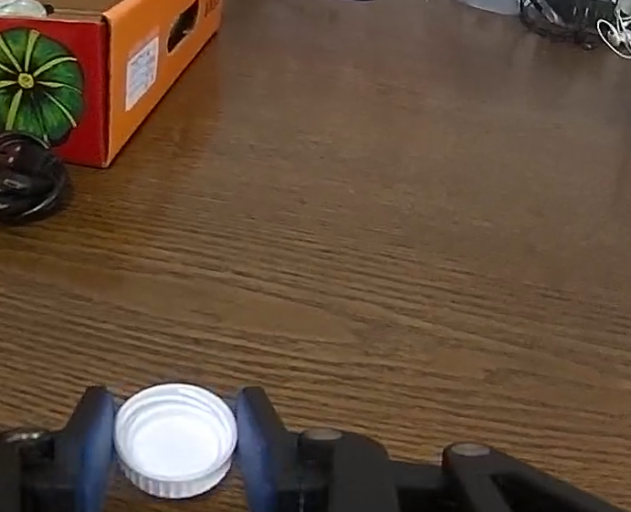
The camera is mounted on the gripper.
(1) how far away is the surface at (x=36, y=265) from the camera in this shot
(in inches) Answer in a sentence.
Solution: The depth is 9.2 inches.
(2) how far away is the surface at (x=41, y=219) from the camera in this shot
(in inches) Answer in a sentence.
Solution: The depth is 10.1 inches.
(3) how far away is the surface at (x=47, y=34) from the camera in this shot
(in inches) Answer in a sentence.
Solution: The depth is 10.0 inches.
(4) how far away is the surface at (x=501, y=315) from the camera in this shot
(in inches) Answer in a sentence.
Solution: The depth is 9.9 inches.
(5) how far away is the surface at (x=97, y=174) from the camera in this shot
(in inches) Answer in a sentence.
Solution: The depth is 11.5 inches.
